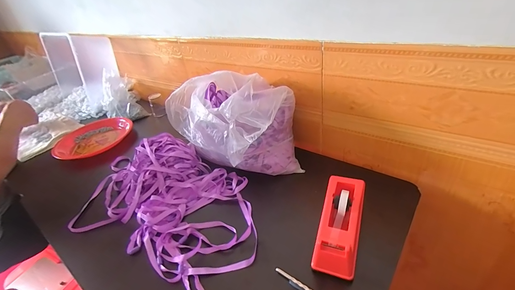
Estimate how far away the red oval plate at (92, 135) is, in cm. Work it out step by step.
Endpoints: (52, 155), (133, 123)
Actual size ≈ 28.7 cm
Apparent size = sqrt((133 - 52)^2 + (155 - 123)^2) = 87 px
Focal length ≈ 260 px
Distance = focal length * actual size / apparent size = 260 * 28.7 / 87 = 85.8 cm
